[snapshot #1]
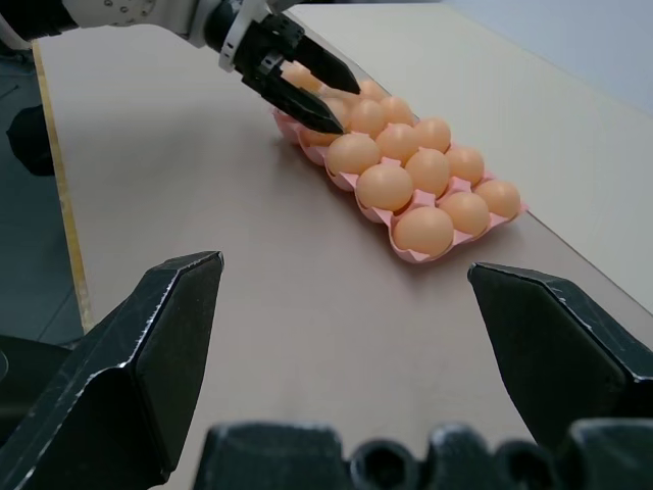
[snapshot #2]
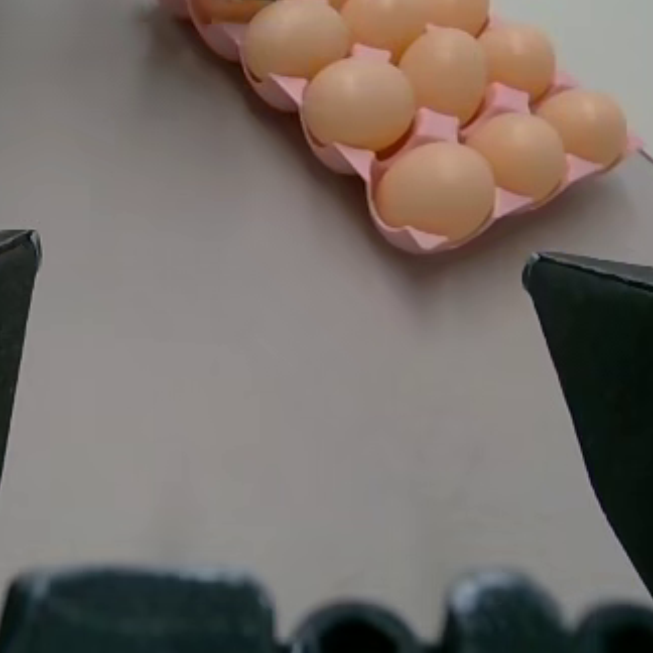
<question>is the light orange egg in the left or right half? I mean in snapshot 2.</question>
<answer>right</answer>
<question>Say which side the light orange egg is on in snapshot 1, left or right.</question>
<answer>right</answer>
